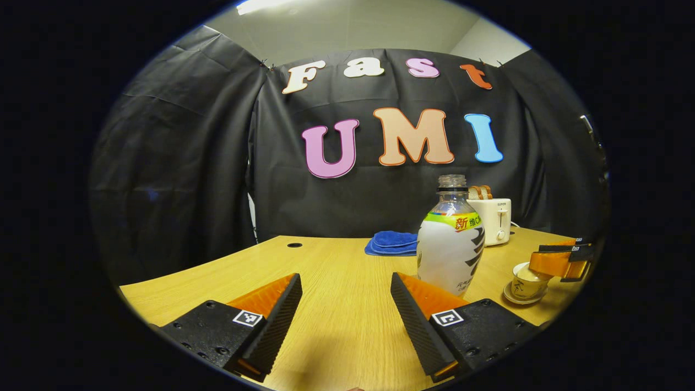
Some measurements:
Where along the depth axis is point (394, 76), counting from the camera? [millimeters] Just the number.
740

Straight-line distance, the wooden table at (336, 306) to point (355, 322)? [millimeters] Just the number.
54

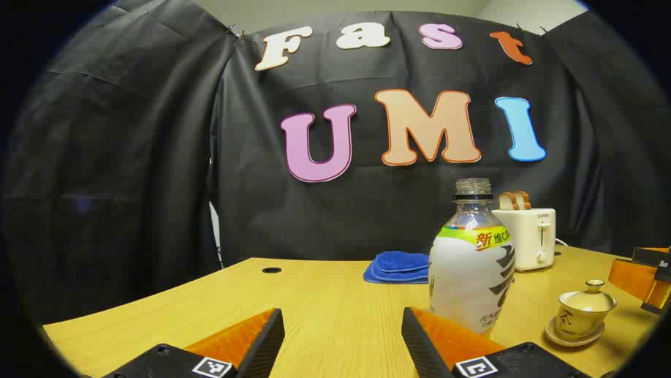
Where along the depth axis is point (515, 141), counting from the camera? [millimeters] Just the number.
669

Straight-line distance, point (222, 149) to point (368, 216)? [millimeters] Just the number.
644

